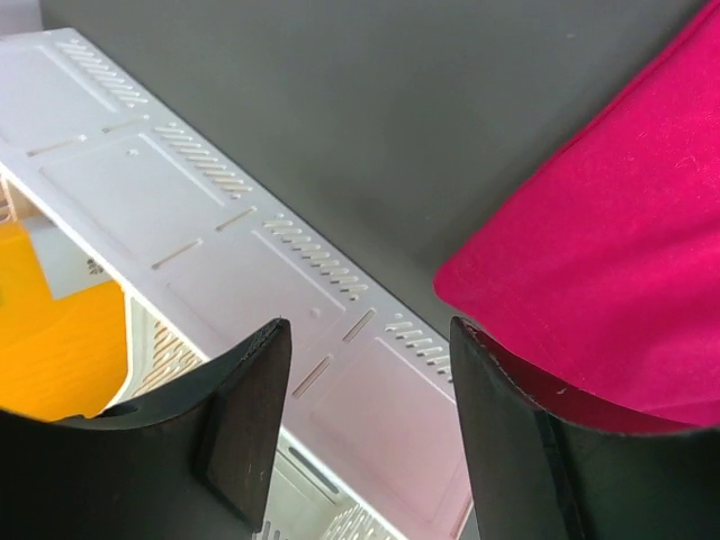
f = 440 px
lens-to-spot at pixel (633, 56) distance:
12.2 centimetres.
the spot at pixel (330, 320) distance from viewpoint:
20.4 centimetres.
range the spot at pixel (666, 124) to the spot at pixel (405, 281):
12.3 centimetres.
